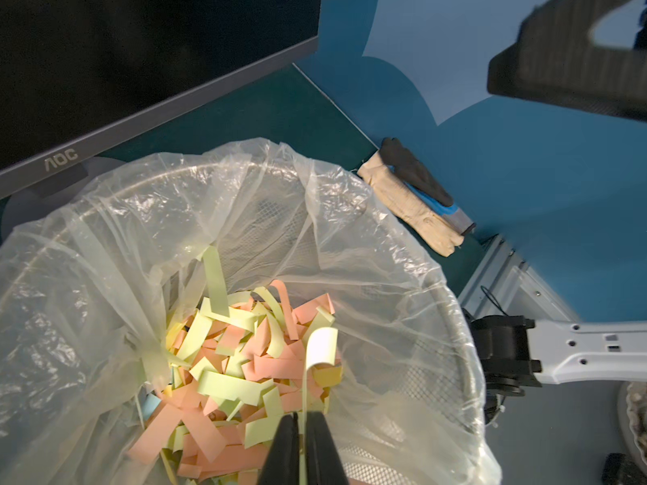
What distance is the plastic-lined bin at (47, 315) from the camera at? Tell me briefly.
0.100 m, roughly.
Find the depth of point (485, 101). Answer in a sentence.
The depth is 0.517 m.
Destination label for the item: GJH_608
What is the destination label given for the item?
The destination label is GJH_608.
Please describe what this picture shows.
The picture shows a gripper above a mesh container lined with a clear bag and partly filled with green, orange and yellow paper strips, with a monitor, a pair of gloves and a blue wall nearby.
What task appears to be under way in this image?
A gripper appears to be placing strips of paper into a lined bin.
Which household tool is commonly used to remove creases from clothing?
A clothes iron
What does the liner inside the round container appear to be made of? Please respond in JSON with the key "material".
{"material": "plastic"}
